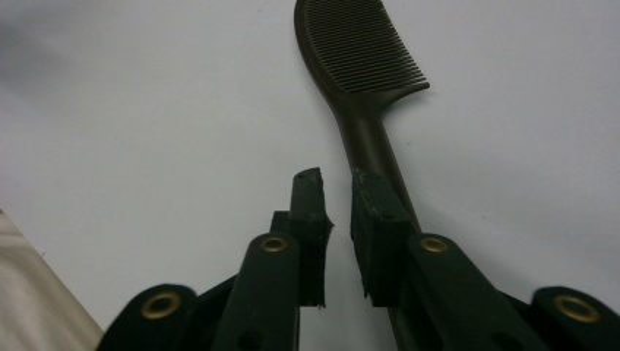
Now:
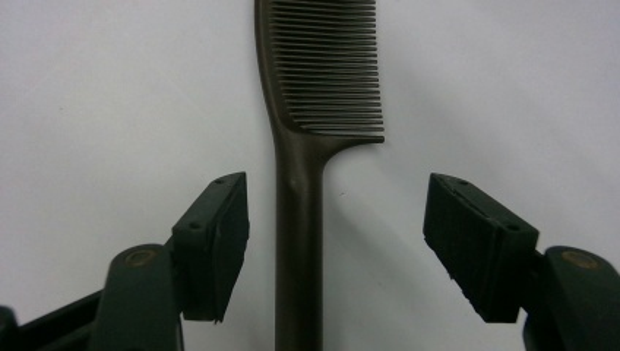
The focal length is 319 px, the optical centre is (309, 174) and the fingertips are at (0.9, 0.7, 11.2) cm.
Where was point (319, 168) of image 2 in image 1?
[376, 114]
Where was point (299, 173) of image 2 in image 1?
[358, 121]
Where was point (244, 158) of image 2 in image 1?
[313, 140]
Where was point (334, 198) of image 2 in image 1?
[401, 147]
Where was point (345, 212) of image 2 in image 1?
[417, 157]
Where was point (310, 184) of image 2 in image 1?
[372, 126]
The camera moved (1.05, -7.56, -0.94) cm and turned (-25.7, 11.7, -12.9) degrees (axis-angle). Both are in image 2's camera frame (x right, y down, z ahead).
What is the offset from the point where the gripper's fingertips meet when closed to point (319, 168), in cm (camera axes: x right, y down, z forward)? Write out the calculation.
In image 1: (376, 114)
Lens distortion: small
Without the rotation = (376, 114) rotated by (25.7, -11.7, 12.9) degrees = (348, -42)
Shift in y = -42 − 168 = -210 px
Pixels from centre = -42 − 174 = -216 px
Depth = (focal length × move down − pixels from centre × move ahead) ÷ shift = (319 × (-7.56) − (-216) × (-0.94)) ÷ (-210) = (-2411.64 − 203.04) ÷ (-210) = -2614.68 ÷ (-210) = 12.5 cm
Right of the camera = (x − centre x) × depth ÷ focal length = (319 − 309) × 12.5 ÷ 319 = 0.4 cm
Down from the camera = (y − centre y) × depth ÷ focal length = (168 − 174) × 12.5 ÷ 319 = -0.2 cm
From the fingertips = (right, down, depth) − fingertips = (0.4, -0.2, 12.5) − (0.9, 0.7, 11.2) = (-0.5, -0.9, 1.3) cm
Between the fingers? maybe
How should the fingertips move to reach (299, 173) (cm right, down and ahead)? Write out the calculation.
In image 1: (358, 121)
Lens distortion: small
Without the rotation = (358, 121) rotated by (25.7, -11.7, 12.9) degrees = (326, -39)
Shift in y = -39 − 173 = -212 px
Pixels from centre = -39 − 174 = -213 px
Depth = (focal length × move down − pixels from centre × move ahead) ÷ shift = (319 × (-7.56) − (-213) × (-0.94)) ÷ (-212) = (-2411.64 − 200.22) ÷ (-212) = -2611.86 ÷ (-212) = 12.3 cm
Right of the camera = (x − centre x) × depth ÷ focal length = (299 − 309) × 12.3 ÷ 319 = -0.4 cm
Down from the camera = (y − centre y) × depth ÷ focal length = (173 − 174) × 12.3 ÷ 319 = 0.0 cm
From the fingertips = (right, down, depth) − fingertips = (-0.4, 0.0, 12.3) − (0.9, 0.7, 11.2) = (-1.3, -0.7, 1.1) cm
Between the fingers? maybe
